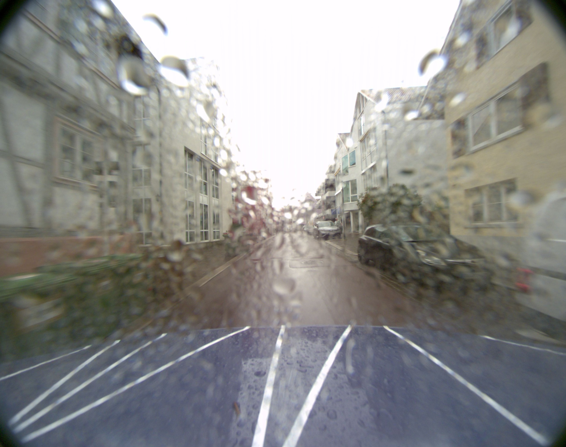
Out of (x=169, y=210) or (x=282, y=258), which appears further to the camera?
(x=169, y=210)

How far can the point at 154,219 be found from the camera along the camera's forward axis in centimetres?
1069

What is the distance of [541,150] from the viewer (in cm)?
536

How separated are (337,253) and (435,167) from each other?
1429 centimetres

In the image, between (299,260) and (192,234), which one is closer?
(299,260)

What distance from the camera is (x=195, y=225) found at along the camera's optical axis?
1300cm

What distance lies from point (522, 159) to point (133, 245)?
461 inches

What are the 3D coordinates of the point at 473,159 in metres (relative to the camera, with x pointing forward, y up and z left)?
(7.38, 2.46, -7.02)

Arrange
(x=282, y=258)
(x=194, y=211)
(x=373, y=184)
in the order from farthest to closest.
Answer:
(x=373, y=184)
(x=194, y=211)
(x=282, y=258)

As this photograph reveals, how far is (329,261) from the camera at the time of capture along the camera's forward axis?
26.1ft

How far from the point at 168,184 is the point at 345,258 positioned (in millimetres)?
9775

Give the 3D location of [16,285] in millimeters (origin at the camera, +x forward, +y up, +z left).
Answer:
(3466, -1039, 4662)

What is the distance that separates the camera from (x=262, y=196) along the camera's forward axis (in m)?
35.8

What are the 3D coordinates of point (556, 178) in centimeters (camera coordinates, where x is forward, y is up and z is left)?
(510, 120, -698)

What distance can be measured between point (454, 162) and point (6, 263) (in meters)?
13.0

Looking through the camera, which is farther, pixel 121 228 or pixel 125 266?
pixel 121 228

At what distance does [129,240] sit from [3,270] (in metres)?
2.48

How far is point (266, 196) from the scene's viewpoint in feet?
133

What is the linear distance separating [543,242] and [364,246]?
4.86m

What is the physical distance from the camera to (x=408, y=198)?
13.1 m

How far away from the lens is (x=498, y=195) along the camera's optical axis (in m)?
7.05

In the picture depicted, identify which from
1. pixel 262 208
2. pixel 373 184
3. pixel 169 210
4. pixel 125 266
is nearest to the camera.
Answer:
pixel 125 266

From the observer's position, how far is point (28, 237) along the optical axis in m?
3.72
